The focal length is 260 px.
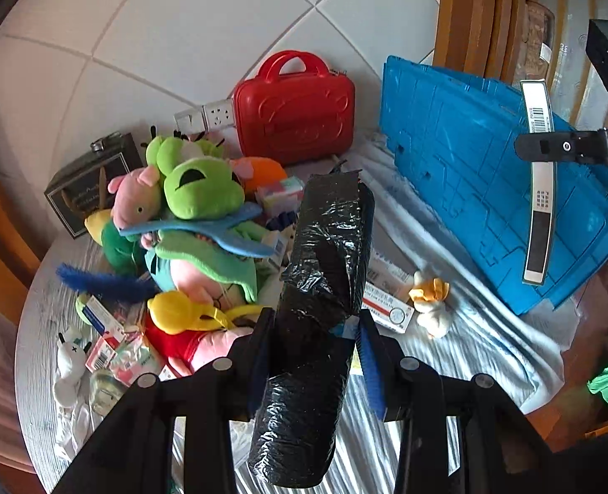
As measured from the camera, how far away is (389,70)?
46.2 cm

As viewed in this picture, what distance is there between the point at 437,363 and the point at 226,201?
1.289 ft

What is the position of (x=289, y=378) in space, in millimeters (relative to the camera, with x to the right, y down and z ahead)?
(-6, 54, 96)

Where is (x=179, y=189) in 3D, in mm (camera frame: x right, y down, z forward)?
(-177, -81, 329)

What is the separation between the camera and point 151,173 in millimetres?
358

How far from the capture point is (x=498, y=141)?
0.853 feet

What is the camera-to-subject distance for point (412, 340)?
33.9cm

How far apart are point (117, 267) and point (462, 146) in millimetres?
661

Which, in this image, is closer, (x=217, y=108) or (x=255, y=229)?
(x=255, y=229)

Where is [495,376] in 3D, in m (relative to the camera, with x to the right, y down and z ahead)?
(0.289, 0.198, 0.273)

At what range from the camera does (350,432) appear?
0.261 meters

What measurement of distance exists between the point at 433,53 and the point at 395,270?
804 mm

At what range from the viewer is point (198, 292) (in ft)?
0.953

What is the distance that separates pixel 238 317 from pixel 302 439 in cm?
24.4

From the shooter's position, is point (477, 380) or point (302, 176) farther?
point (302, 176)

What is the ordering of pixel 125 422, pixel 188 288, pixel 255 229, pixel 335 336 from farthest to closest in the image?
pixel 255 229 → pixel 188 288 → pixel 335 336 → pixel 125 422

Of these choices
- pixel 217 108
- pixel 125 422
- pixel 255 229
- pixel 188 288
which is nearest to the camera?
pixel 125 422

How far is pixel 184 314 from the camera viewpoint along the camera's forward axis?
0.267 metres

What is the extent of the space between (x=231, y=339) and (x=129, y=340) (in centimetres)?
15.5

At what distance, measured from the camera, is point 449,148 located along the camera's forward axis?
377mm

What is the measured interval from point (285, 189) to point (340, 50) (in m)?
0.512

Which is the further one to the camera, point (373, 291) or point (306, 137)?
point (306, 137)

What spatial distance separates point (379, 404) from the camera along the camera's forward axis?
0.220ft
